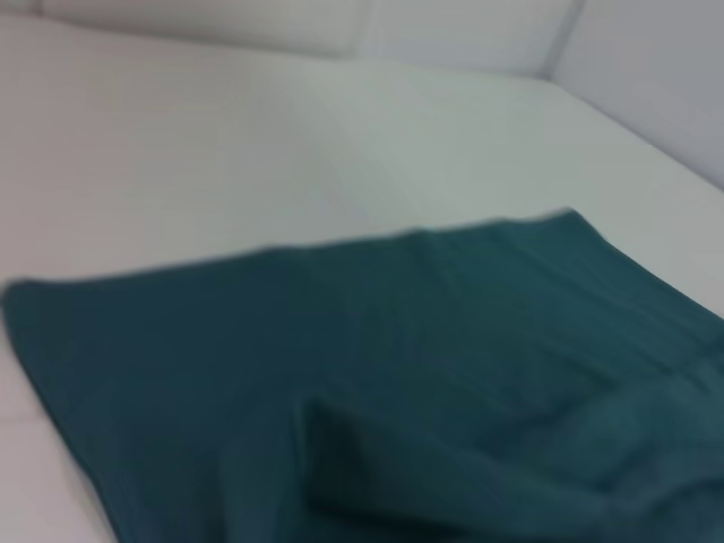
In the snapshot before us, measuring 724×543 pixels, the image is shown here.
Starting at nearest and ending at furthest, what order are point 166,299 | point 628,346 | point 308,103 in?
point 166,299 → point 628,346 → point 308,103

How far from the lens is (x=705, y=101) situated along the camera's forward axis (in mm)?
928

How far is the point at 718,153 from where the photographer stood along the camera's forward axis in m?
0.917

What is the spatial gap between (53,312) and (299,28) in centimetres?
61.3

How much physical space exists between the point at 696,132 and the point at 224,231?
72.9 centimetres

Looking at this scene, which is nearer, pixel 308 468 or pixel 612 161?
pixel 308 468

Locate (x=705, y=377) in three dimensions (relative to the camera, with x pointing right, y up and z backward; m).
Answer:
(0.257, -0.075, -0.510)

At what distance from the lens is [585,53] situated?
1085 millimetres

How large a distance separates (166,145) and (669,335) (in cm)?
43.8

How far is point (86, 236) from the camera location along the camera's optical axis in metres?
0.449

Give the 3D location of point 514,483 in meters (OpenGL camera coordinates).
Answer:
(0.085, -0.111, -0.369)

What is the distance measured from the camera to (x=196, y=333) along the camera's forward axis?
0.398 m

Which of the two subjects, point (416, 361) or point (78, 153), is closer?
point (416, 361)

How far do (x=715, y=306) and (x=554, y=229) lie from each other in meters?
0.154

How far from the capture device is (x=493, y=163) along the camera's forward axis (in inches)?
30.17

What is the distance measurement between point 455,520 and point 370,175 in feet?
1.248

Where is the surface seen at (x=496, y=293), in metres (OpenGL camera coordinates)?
(0.109, -0.014, -0.530)

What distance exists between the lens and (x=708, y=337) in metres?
0.560

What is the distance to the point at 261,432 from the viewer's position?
0.350 meters

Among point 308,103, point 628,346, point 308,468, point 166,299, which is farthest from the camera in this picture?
point 308,103

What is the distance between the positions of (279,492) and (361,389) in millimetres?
92

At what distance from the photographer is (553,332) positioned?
0.506 metres

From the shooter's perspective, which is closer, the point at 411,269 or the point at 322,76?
the point at 411,269
